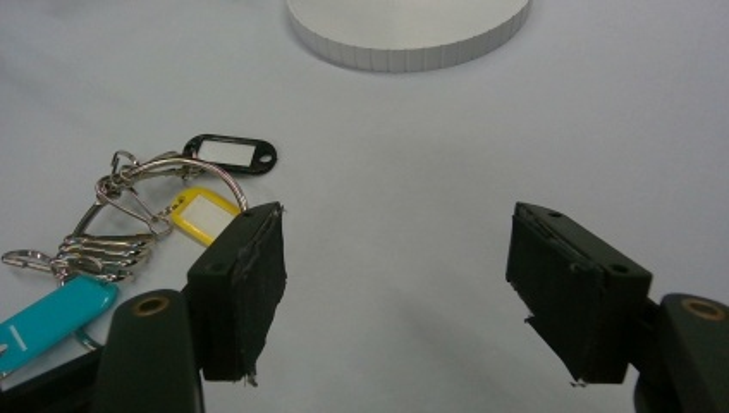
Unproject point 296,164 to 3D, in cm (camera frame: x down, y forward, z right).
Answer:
(-2.1, 19.3, -3.5)

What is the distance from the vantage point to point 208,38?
0.859 ft

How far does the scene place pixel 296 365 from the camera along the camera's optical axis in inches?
5.54

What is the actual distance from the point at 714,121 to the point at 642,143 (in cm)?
3.9

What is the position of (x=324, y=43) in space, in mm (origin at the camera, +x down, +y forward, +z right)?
(-100, 230, -25)

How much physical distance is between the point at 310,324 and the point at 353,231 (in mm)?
44

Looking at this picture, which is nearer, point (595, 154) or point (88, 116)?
point (595, 154)

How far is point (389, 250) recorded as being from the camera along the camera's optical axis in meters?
0.162

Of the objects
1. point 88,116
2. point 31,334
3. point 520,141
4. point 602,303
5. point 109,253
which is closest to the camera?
point 602,303

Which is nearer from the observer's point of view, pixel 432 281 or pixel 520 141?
pixel 432 281

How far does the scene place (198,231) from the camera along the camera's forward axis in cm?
17.2

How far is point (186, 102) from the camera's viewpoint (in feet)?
0.747

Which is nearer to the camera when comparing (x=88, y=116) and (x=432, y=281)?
(x=432, y=281)

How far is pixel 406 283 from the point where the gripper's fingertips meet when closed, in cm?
4.9

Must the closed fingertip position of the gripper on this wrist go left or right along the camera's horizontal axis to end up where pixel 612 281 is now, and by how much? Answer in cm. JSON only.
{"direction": "right", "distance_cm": 3.5}

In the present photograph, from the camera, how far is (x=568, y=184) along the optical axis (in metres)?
0.171

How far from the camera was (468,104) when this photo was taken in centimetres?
20.4

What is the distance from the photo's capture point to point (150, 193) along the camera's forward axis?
19.2cm

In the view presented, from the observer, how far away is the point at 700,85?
7.67 inches

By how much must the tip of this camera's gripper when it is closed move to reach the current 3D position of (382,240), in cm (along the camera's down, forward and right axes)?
(0.8, 5.3, -0.1)

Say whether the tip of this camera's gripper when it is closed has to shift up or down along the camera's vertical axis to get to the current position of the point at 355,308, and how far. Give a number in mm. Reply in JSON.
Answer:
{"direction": "down", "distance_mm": 35}

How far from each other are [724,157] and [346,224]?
0.176 metres

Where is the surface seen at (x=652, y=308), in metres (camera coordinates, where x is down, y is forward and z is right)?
(0.018, 0.067, 0.052)

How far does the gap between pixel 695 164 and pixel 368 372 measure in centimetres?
17.4

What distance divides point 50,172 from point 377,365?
208 millimetres

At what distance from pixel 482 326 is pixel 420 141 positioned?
0.311 ft

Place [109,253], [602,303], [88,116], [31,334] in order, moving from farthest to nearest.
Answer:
[88,116]
[109,253]
[31,334]
[602,303]
